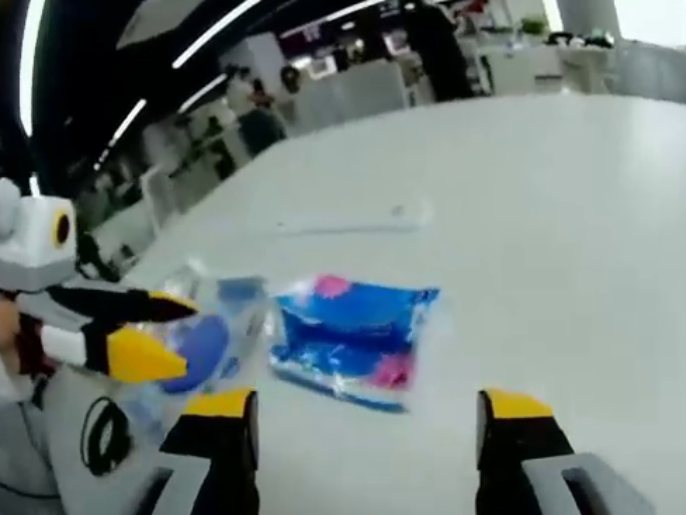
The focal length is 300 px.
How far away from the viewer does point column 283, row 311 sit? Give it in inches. approx. 9.9 inches
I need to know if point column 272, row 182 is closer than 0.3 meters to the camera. no
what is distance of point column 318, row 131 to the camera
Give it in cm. approx. 96.8 centimeters
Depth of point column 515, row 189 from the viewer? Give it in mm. approx. 310 millimeters
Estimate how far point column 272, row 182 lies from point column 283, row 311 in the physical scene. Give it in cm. approx. 49.6 centimeters
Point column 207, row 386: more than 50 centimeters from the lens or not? no
